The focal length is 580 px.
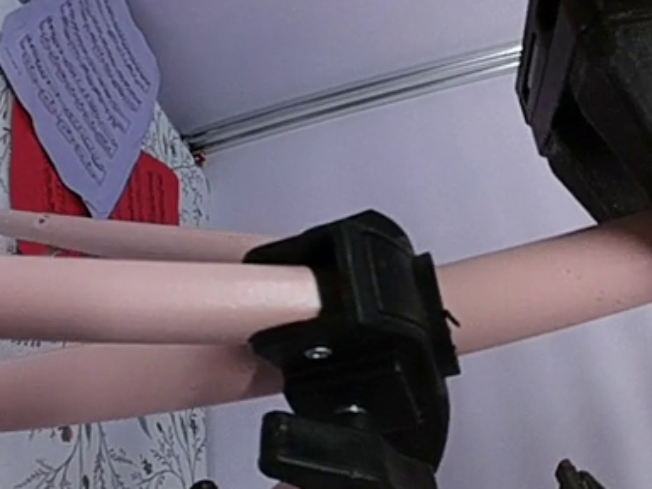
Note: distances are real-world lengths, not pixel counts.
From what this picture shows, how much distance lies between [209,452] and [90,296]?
1.883 ft

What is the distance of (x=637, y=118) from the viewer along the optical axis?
8.5cm

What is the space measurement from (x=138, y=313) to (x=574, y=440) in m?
0.520

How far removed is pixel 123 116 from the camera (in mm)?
588

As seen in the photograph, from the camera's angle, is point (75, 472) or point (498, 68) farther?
point (498, 68)

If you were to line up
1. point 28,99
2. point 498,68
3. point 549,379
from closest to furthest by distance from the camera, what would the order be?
point 28,99
point 549,379
point 498,68

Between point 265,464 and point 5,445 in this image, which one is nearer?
point 265,464

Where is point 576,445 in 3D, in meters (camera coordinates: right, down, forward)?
(0.232, 0.194, 0.491)

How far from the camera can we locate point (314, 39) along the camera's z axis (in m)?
0.739

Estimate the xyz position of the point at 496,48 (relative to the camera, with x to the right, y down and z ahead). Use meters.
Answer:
(0.241, -0.280, 0.767)

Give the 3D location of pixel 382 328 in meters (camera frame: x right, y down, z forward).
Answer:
(0.008, 0.012, 0.084)

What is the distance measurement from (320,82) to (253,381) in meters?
0.735

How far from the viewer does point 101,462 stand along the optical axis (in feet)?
1.362

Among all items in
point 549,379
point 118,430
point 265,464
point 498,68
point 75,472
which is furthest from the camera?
point 498,68

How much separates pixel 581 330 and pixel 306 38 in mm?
500

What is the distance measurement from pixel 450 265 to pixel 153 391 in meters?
0.063

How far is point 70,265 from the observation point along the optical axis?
0.263 ft

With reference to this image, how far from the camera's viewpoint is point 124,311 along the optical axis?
80 millimetres

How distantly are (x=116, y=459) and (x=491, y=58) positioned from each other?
2.256 ft

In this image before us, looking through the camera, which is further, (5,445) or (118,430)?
(118,430)

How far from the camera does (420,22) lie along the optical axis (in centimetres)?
72.9

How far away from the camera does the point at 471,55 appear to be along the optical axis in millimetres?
774

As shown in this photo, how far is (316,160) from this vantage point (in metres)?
0.787
